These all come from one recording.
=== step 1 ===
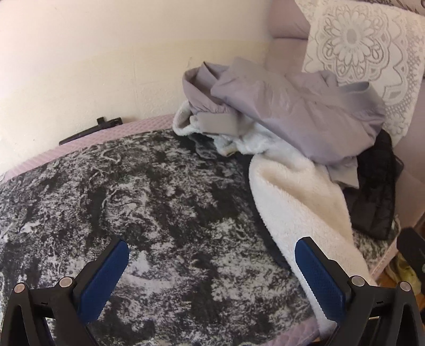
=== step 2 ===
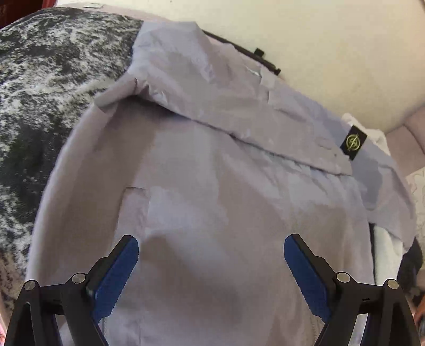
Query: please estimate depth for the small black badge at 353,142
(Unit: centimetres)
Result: 27.8 centimetres
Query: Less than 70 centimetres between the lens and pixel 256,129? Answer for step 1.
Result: yes
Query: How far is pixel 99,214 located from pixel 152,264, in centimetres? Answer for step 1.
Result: 15.3 centimetres
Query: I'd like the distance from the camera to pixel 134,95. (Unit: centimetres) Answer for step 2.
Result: 14.3 centimetres
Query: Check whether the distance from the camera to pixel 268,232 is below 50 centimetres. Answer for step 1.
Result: yes
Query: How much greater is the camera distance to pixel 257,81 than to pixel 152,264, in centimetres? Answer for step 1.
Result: 9.4 centimetres
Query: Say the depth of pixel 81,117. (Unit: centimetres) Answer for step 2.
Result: 11.4 centimetres
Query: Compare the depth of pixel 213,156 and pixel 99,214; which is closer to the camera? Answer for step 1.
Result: pixel 99,214
